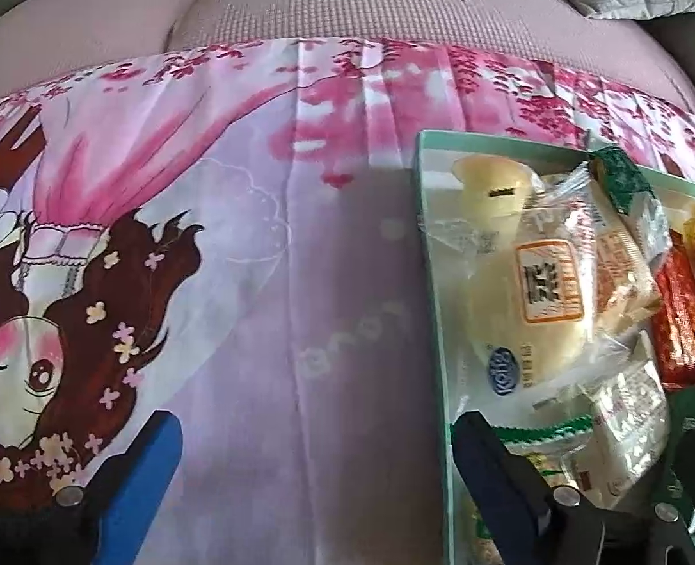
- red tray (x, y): not visible
- pixel of the tray: (435,319)
